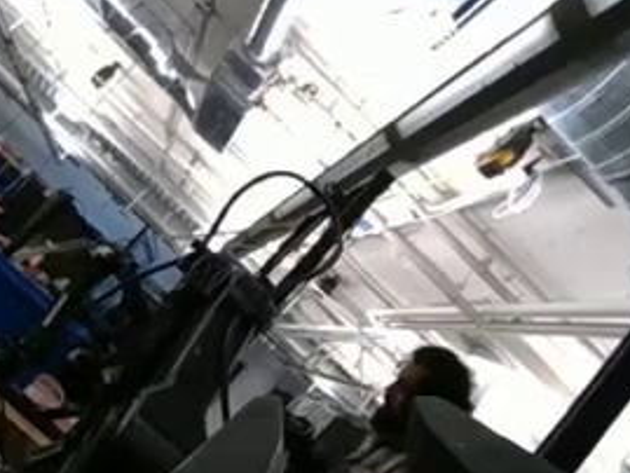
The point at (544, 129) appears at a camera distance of 353 cm.
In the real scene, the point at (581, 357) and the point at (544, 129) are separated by 156 cm, point to point.
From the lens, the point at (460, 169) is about 400 cm away.
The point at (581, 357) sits 441 cm from the camera.
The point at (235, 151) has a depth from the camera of 551 cm.
